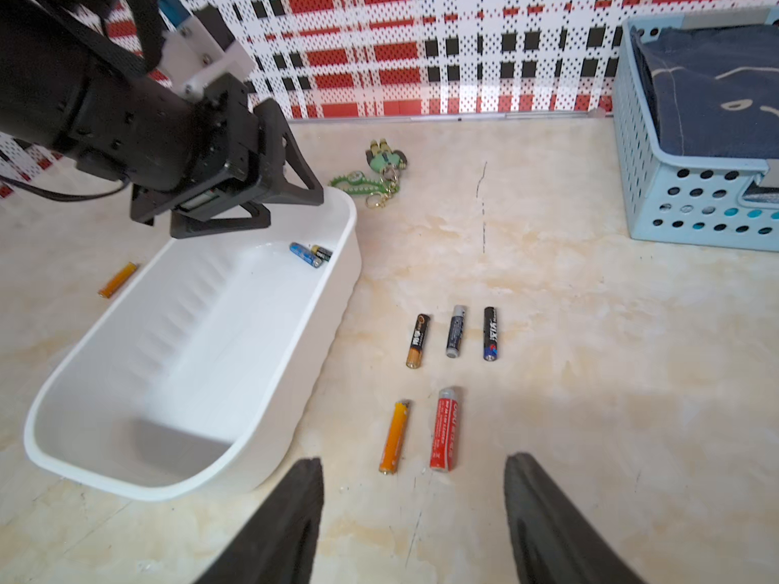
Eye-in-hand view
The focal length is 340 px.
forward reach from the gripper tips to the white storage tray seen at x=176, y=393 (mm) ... 152
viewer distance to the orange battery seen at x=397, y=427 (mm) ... 236
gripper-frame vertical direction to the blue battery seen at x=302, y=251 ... down
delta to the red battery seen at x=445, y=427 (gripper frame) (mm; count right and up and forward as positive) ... 22, -91, 103
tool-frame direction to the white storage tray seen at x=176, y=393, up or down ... down
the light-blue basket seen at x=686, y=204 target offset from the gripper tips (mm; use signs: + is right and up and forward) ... 217, 22, 209
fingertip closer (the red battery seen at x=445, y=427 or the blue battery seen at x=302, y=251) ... red battery
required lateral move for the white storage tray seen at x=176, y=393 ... left
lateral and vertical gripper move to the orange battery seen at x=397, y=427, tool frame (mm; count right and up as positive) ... -10, -97
